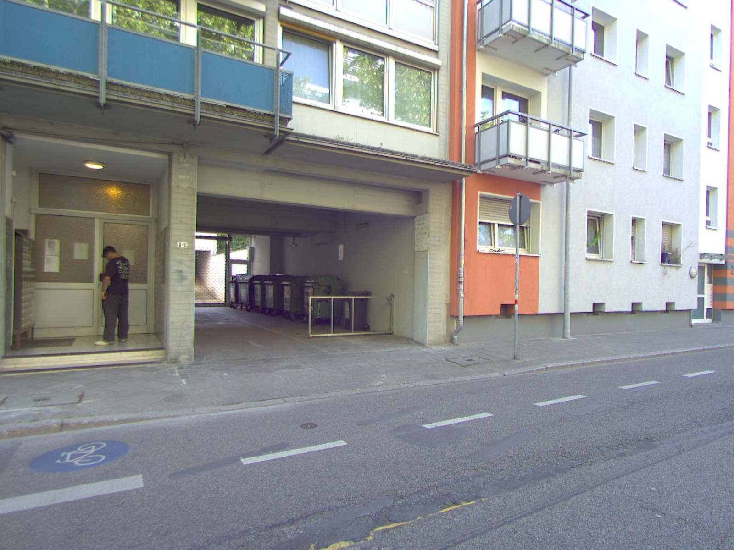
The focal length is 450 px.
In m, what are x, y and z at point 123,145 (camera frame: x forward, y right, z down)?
(7.42, -3.94, -2.01)

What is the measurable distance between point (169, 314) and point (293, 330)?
13.4 feet

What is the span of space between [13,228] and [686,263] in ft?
60.1

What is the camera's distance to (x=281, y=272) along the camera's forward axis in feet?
53.3

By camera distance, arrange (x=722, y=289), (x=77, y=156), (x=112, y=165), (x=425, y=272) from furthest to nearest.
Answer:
(x=722, y=289) > (x=425, y=272) > (x=112, y=165) > (x=77, y=156)

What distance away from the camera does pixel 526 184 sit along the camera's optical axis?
1132cm

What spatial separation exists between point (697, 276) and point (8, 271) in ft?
66.4

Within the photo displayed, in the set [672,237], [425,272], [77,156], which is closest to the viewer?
[77,156]

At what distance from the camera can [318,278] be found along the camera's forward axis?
1319 centimetres

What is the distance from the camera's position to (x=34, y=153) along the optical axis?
25.5 ft

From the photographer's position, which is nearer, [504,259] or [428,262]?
[428,262]

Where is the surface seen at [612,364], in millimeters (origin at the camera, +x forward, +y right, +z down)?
(8391, 4627, 1629)

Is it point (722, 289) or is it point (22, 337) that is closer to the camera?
point (22, 337)

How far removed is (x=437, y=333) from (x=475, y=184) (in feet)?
11.3

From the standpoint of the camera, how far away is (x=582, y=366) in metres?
8.18

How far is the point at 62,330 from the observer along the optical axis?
888cm

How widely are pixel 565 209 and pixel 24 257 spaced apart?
12112 millimetres

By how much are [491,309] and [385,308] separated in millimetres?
2714

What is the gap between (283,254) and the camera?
18.9 metres

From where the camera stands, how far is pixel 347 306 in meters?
12.3

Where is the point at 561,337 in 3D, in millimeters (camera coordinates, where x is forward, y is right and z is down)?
(11321, 4944, 1521)

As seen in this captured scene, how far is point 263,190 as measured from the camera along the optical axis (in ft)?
28.9
